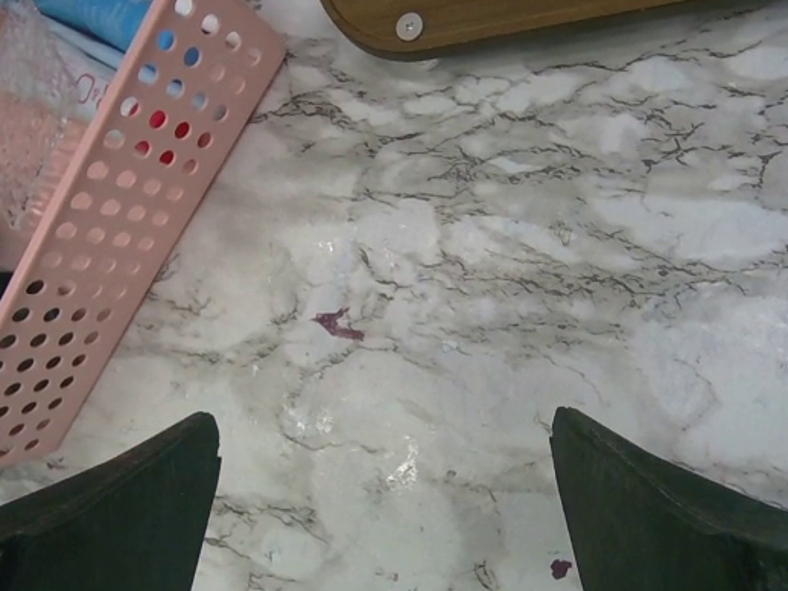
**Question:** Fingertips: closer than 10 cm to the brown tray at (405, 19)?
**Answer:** no

